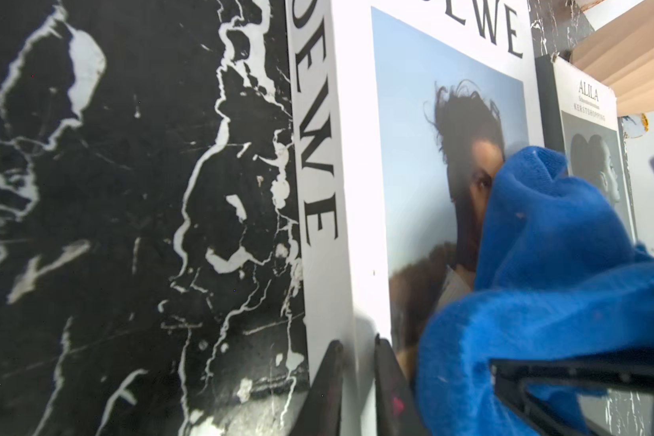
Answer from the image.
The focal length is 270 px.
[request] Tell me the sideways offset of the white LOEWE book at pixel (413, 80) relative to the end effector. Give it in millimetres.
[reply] right: 26 millimetres
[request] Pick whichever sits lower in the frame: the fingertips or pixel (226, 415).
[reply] pixel (226, 415)
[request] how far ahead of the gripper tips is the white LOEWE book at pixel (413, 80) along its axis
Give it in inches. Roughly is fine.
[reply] 3 inches
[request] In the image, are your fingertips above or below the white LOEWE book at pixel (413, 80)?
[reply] below
